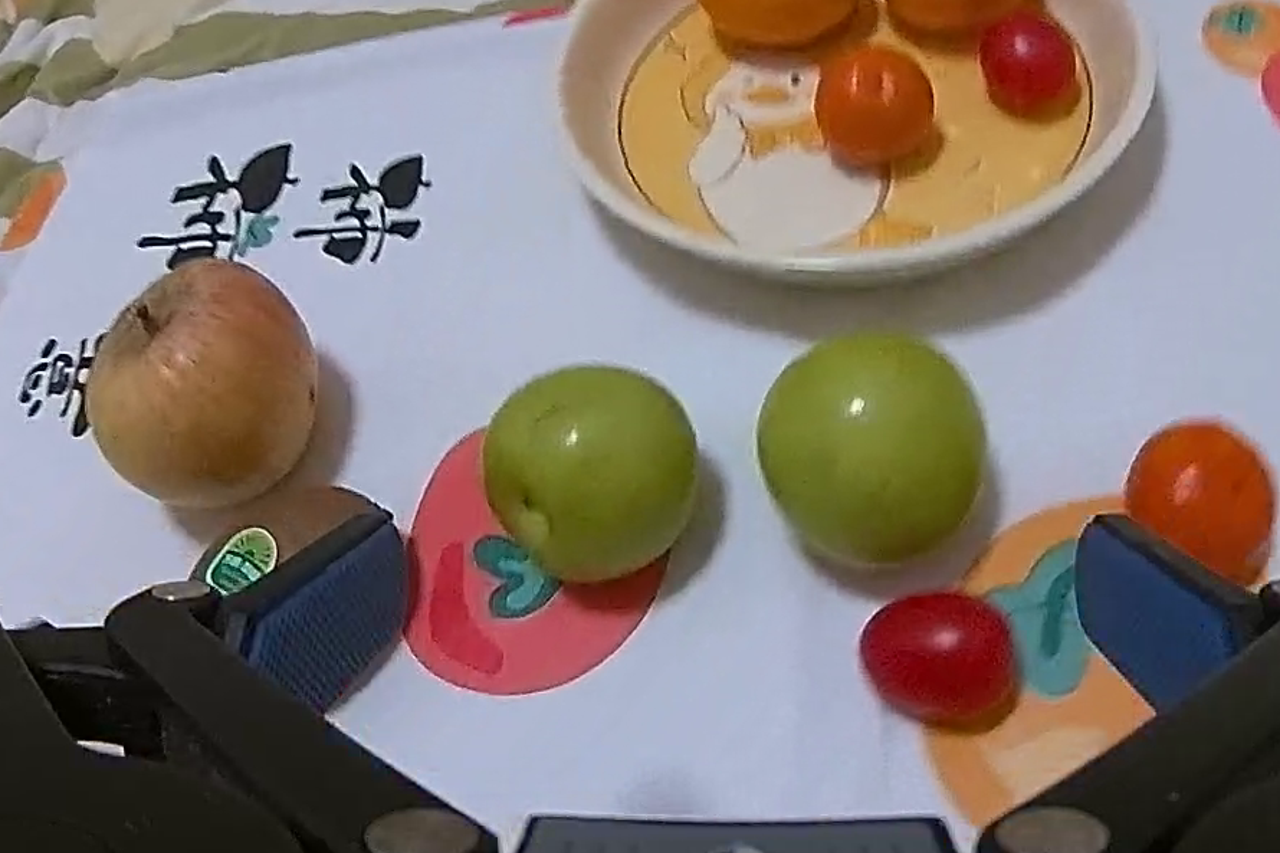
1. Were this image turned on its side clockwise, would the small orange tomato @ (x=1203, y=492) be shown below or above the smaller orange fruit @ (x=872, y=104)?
below
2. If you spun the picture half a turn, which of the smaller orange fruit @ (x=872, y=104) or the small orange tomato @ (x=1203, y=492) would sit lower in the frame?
the smaller orange fruit
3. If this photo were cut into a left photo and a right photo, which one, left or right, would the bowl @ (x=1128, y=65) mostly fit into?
right
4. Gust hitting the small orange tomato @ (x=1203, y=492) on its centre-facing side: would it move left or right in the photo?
right
